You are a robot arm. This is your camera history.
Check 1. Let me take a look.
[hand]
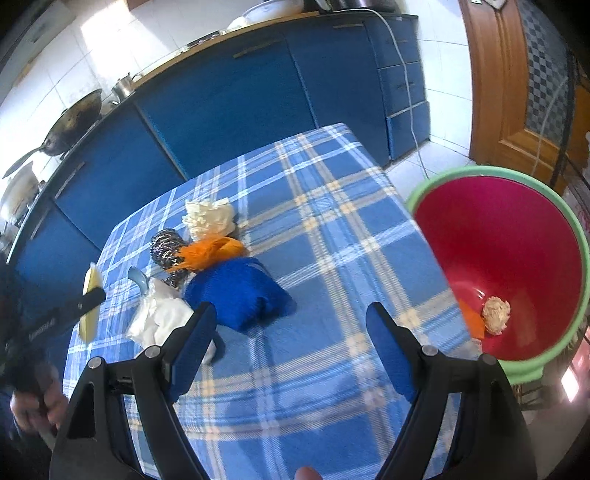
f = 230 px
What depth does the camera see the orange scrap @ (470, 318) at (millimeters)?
281 millimeters.
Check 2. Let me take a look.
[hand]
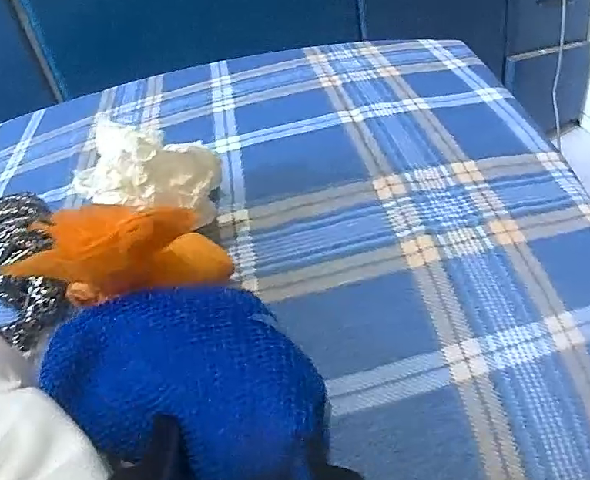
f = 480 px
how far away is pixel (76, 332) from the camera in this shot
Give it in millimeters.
125 millimeters.
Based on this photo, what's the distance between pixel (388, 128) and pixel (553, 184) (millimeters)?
86 millimeters.
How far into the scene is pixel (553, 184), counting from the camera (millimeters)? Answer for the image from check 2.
191 millimeters.
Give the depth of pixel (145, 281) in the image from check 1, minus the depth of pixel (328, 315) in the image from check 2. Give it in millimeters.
75 millimeters.
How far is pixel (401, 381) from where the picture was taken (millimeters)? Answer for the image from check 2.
135 millimeters.
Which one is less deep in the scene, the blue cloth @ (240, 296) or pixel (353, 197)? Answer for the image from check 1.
The blue cloth @ (240, 296).
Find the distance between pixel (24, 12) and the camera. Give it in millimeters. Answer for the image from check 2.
458 millimeters.
